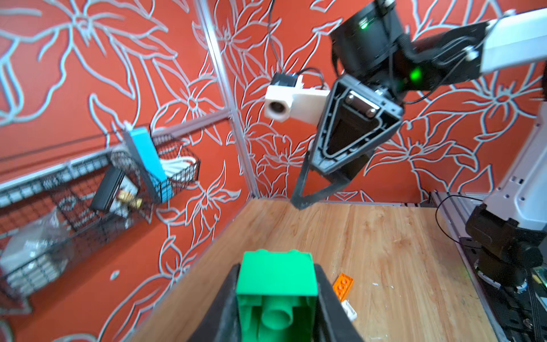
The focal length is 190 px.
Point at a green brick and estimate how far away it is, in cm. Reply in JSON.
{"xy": [276, 290], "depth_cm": 6.7}
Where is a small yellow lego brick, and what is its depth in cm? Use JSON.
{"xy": [342, 285], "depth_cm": 43.7}
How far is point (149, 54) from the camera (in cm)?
54.2
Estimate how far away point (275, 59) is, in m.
0.701
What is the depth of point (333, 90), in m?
0.182
